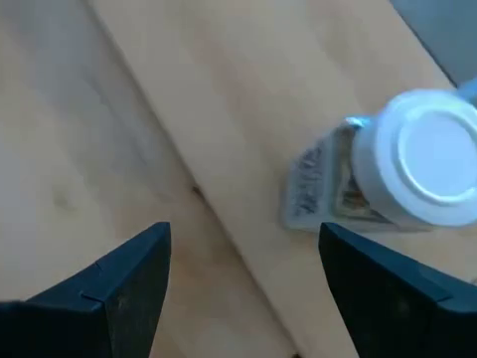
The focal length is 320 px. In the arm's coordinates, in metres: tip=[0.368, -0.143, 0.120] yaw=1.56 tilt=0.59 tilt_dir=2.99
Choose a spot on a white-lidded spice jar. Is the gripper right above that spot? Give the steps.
White-lidded spice jar: at (403, 172)
Where the gripper would land: (213, 246)
Offset right in the image: about 0.045 m
Offset up in the image: about 0.017 m
Image right, in the arm's axes = (cos(yaw), sin(yaw)) = (cos(1.56), sin(1.56)) = (0.011, 1.000)
Image up, in the arm's axes = (-sin(yaw), cos(yaw)) = (-1.000, 0.011)
Move = offset right * image right + offset up * image up = 0.045 * (0.011, 1.000) + 0.017 * (-1.000, 0.011) = (-0.017, 0.045) m
New position = tip + move = (0.368, -0.143) + (-0.017, 0.045) = (0.351, -0.098) m
Length of the move = sqrt((-0.017)^2 + 0.045^2) = 0.048 m
Lined up (within 0.02 m)? 0.048 >= 0.02, so no
